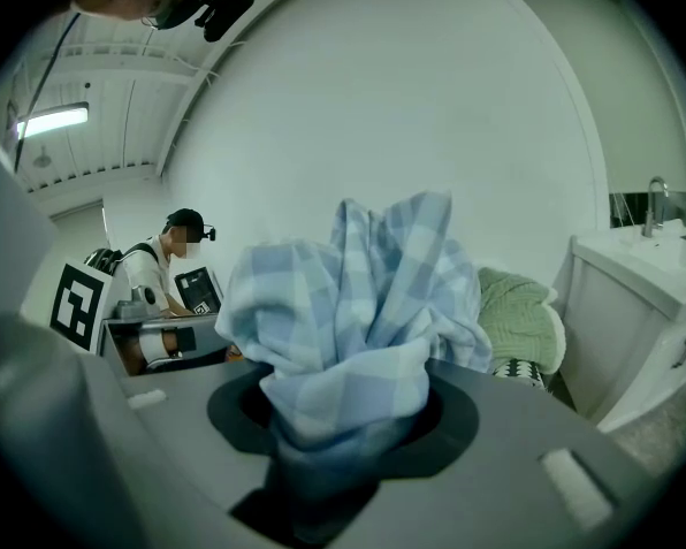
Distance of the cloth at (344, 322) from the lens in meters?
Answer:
0.084 m
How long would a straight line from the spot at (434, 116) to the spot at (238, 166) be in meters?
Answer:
1.196 m
